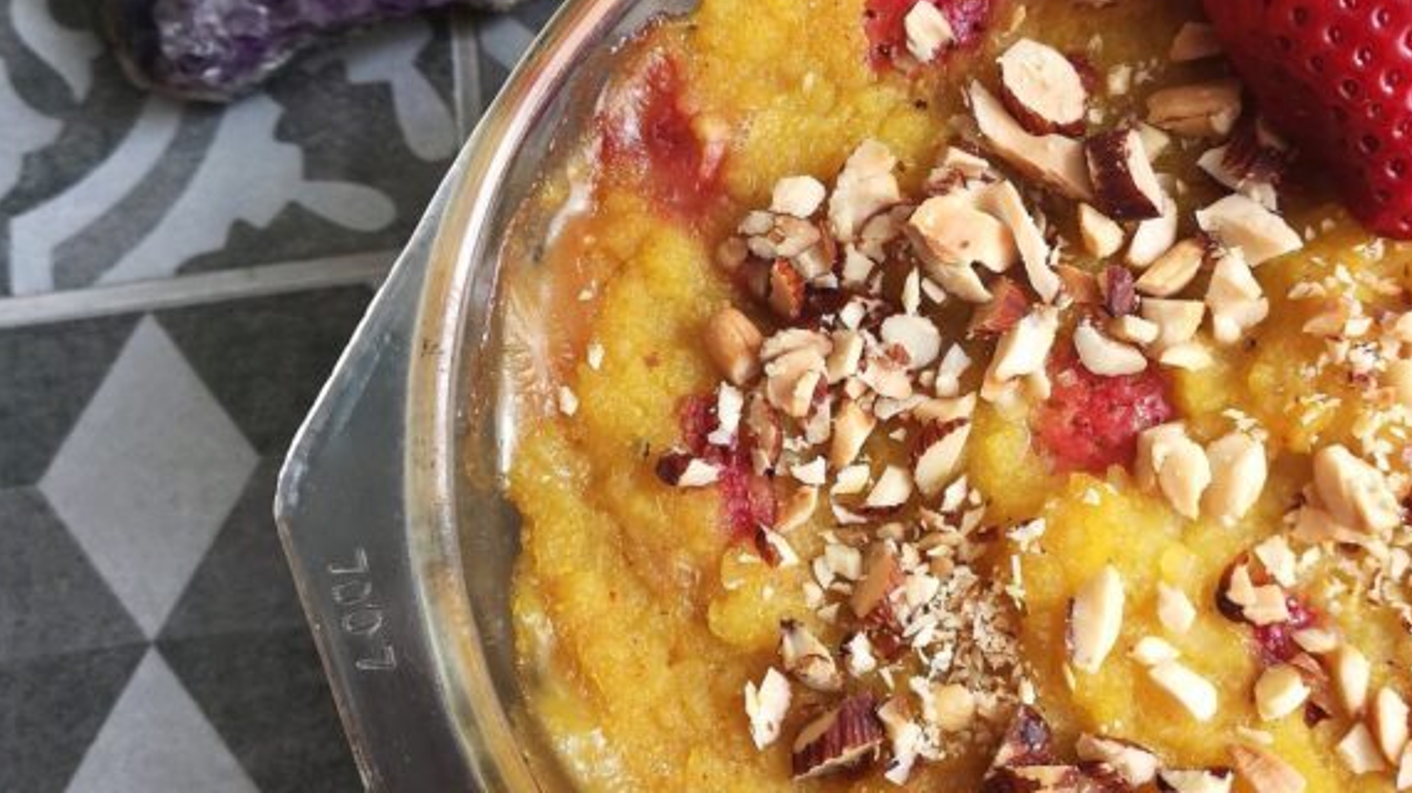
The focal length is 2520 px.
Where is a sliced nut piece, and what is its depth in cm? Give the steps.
Location: (1031, 149)
Edges: (969, 100), (1088, 192)
Apparent span = √((1088 - 969)² + (192 - 100)²) = 150 px
Actual span ≈ 1.7 cm
Distance from the camera = focal length × actual span / apparent span = 2520 × 1.7 / 150 = 28.6 cm
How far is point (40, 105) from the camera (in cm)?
35.6
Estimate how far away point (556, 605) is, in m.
0.293
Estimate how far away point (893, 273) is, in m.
0.289
